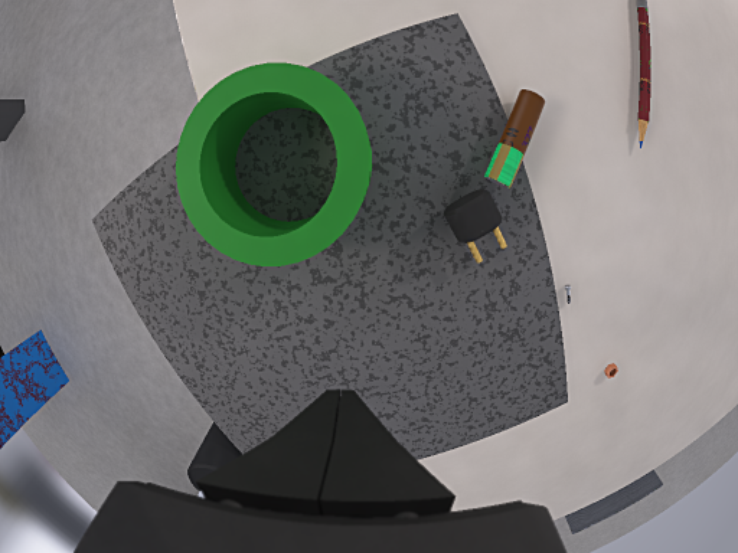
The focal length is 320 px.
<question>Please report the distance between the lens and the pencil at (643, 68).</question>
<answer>15.0 centimetres.</answer>
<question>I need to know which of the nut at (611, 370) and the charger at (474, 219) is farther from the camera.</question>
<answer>The nut.</answer>
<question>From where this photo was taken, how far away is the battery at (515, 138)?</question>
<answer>16.8 centimetres.</answer>
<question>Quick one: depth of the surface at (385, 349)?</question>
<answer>23.8 centimetres.</answer>
